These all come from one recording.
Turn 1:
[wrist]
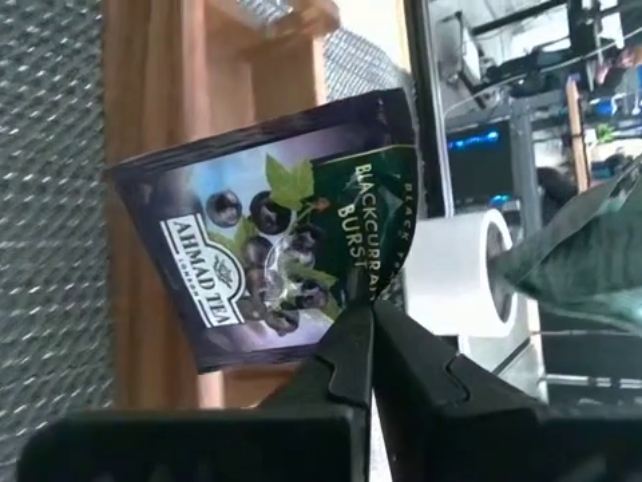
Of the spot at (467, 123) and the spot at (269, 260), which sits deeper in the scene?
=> the spot at (467, 123)
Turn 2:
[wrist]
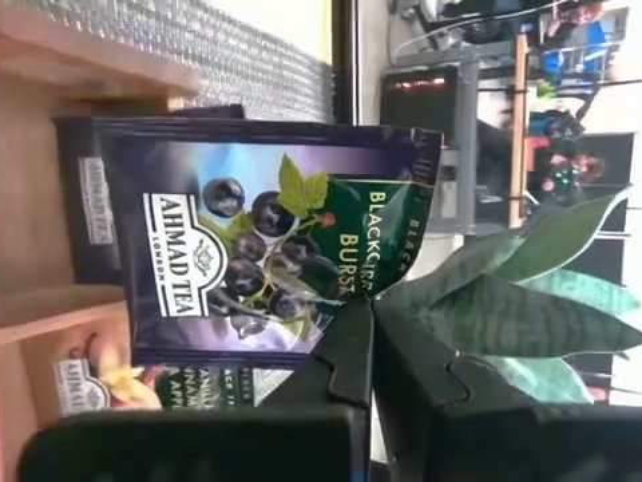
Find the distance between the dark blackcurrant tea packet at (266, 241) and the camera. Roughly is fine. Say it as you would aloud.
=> one hundred five millimetres
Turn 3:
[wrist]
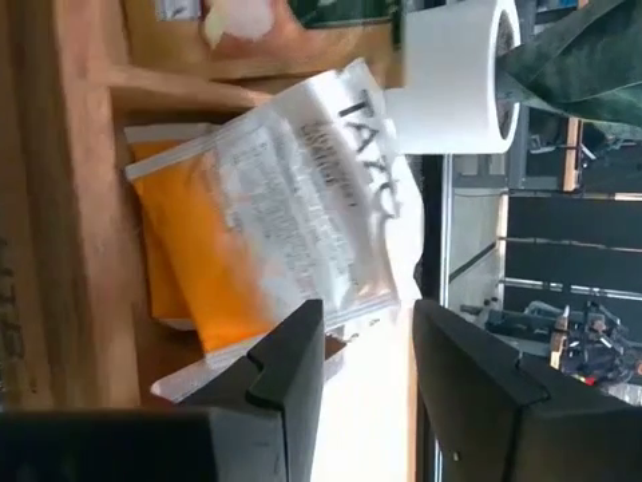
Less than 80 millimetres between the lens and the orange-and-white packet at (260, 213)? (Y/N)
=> N
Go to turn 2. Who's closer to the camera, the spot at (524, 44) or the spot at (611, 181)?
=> the spot at (524, 44)
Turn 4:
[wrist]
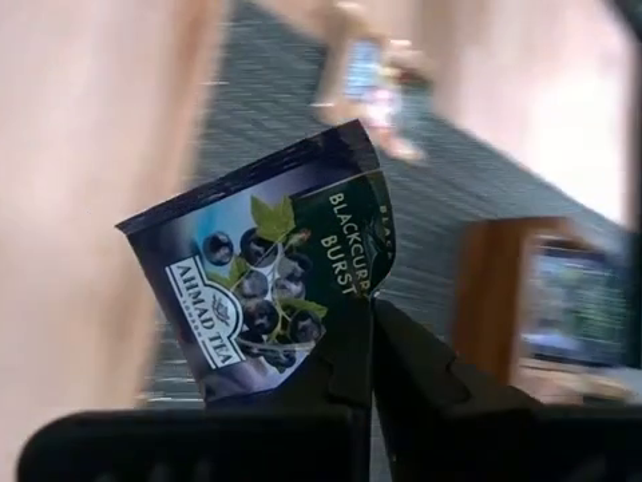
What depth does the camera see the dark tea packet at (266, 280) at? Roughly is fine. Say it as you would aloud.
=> one hundred twenty millimetres
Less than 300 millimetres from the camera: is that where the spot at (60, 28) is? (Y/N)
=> Y
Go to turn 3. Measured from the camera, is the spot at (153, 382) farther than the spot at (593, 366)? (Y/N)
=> N
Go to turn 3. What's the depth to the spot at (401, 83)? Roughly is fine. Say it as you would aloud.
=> one hundred twenty-eight millimetres
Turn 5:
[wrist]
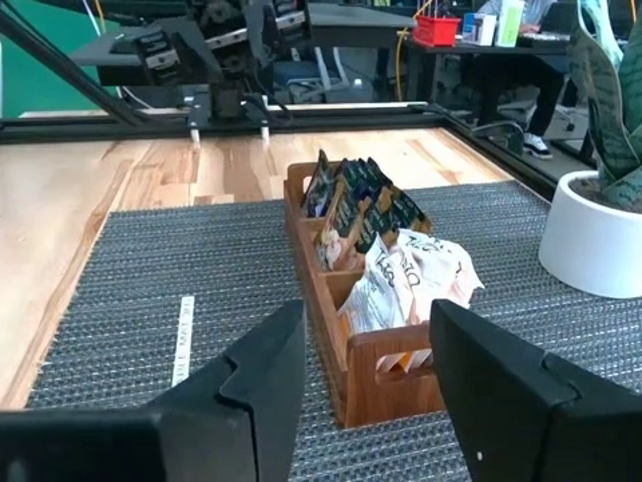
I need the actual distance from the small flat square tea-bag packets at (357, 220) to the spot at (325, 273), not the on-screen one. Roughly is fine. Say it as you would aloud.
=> sixty-four millimetres
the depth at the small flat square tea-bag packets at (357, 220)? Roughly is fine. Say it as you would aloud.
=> three hundred thirty-eight millimetres
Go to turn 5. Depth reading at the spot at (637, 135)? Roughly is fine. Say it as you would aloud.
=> two hundred ninety-eight millimetres
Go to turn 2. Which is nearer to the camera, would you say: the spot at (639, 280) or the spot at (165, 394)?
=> the spot at (165, 394)
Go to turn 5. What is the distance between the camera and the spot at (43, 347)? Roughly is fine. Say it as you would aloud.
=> two hundred ninety-seven millimetres
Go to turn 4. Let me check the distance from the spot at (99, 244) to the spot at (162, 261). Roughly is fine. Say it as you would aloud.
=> fifty millimetres
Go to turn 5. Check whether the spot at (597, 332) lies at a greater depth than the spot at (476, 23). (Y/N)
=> N
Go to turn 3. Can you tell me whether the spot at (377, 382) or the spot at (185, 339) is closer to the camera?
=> the spot at (185, 339)
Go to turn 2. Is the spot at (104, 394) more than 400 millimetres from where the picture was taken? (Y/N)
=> N
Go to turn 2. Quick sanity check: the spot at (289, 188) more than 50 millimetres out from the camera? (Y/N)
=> Y
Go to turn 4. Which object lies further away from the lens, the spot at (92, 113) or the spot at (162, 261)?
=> the spot at (92, 113)
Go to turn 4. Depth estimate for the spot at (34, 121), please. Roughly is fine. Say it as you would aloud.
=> one hundred fifty millimetres
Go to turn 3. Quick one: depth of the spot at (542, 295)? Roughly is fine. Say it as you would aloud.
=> three thousand five hundred sixty-two millimetres
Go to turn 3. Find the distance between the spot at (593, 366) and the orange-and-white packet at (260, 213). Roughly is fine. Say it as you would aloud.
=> three thousand five hundred seven millimetres
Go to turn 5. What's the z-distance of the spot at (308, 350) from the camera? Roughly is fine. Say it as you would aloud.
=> two hundred ninety-seven millimetres
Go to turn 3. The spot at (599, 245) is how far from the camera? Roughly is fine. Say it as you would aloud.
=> three thousand three hundred eighteen millimetres
